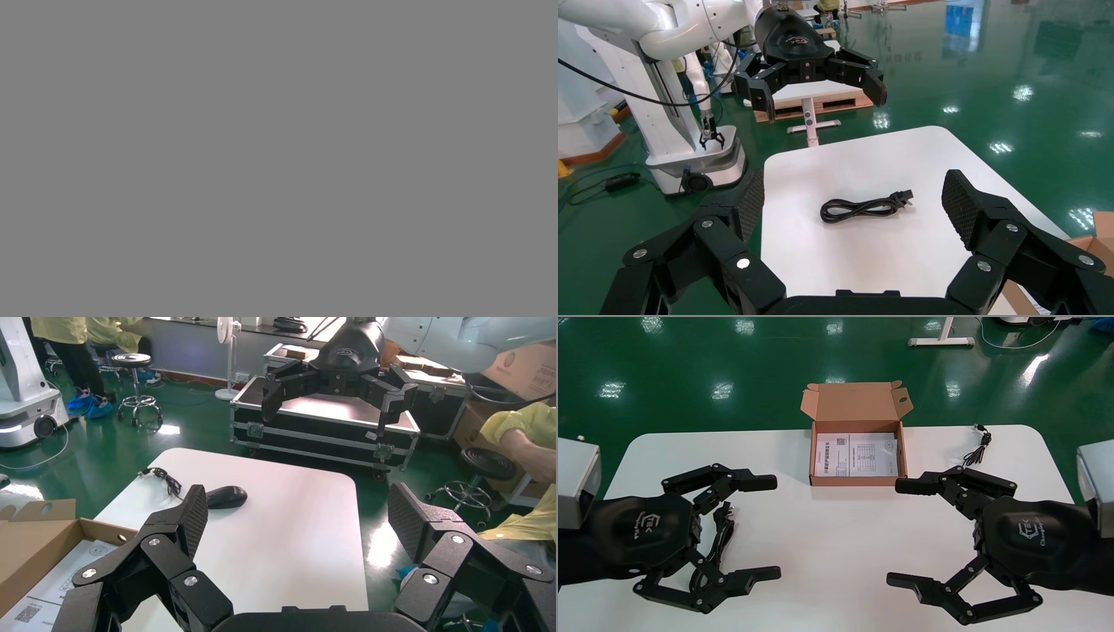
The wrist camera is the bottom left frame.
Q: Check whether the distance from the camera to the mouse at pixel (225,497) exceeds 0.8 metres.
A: no
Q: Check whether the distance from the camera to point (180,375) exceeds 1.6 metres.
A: yes
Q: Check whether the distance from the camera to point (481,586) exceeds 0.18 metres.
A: no
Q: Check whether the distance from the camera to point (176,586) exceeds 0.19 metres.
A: no
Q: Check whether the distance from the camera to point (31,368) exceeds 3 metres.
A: no
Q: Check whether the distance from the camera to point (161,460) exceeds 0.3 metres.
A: yes
